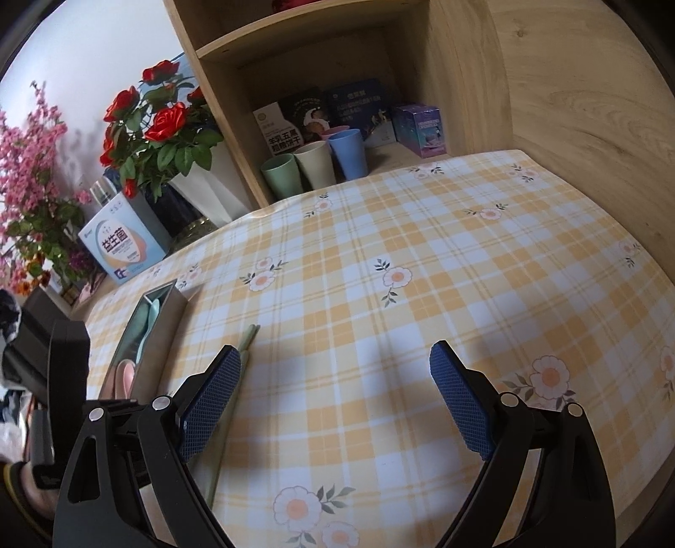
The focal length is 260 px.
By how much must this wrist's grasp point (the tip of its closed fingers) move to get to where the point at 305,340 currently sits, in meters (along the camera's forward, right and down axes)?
(0.116, -0.027, 0.021)

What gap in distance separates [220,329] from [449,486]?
0.286m

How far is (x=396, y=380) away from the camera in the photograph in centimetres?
18.7

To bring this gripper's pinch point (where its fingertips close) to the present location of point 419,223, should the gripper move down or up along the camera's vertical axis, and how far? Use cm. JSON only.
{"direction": "up", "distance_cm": 11.0}

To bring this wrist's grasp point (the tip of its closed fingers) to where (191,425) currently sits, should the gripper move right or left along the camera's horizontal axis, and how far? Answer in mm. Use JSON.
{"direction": "left", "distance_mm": 47}

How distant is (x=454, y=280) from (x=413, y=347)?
8.3 cm

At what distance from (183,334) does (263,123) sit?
508 mm

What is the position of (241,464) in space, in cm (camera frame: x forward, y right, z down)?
(16.7, -7.6, 15.3)

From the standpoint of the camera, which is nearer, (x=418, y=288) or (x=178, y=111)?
(x=418, y=288)

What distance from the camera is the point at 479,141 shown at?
15.87 inches

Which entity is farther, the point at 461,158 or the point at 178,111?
the point at 461,158

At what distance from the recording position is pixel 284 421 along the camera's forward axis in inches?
7.45

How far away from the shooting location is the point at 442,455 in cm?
13.4

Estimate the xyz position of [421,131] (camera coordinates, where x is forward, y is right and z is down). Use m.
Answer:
(0.482, 0.193, -0.326)

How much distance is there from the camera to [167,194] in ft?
2.045

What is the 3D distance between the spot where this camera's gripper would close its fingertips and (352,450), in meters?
0.091

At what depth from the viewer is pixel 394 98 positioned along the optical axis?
0.619m

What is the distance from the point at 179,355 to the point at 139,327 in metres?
0.125

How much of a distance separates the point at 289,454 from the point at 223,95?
1.734 ft

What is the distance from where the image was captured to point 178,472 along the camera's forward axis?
4.2 centimetres

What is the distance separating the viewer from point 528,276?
8.12 inches

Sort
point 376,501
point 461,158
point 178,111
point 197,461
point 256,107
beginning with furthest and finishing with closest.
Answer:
point 256,107
point 461,158
point 178,111
point 197,461
point 376,501

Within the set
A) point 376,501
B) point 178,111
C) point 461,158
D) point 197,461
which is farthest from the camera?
point 461,158

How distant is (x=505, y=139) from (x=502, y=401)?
556 mm

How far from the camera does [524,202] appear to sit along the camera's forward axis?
0.284 meters

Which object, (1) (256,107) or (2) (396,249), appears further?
(1) (256,107)

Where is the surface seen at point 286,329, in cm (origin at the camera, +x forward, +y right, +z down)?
(26.2, -4.8, 5.1)
